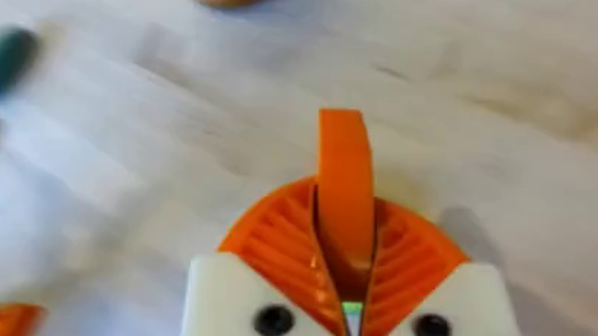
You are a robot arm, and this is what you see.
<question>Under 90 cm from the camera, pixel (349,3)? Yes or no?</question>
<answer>yes</answer>
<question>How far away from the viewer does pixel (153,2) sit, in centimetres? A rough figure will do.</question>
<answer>56 cm</answer>
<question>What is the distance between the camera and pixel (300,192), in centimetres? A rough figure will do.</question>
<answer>18 cm</answer>
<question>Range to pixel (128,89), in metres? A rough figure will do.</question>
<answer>0.53 m</answer>
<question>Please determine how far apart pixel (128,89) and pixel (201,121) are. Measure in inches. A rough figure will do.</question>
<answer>4 in</answer>
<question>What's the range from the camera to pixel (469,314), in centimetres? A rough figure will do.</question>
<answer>14 cm</answer>
